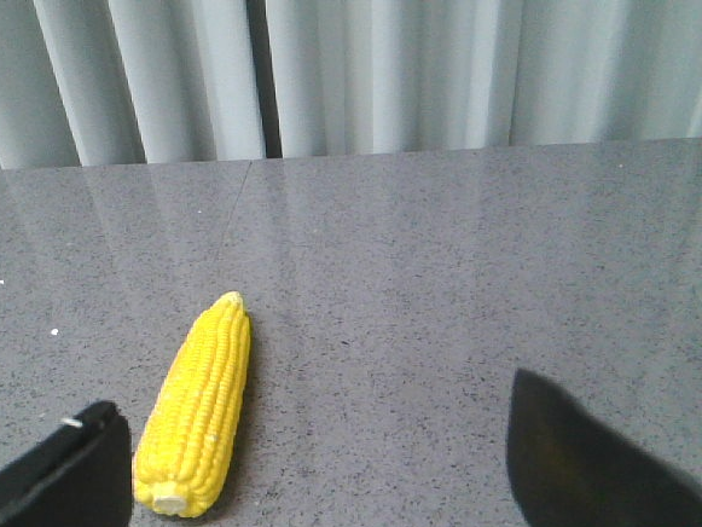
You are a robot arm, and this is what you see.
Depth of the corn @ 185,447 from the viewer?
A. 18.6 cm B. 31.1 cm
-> B. 31.1 cm
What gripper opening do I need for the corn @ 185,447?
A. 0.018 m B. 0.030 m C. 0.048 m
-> C. 0.048 m
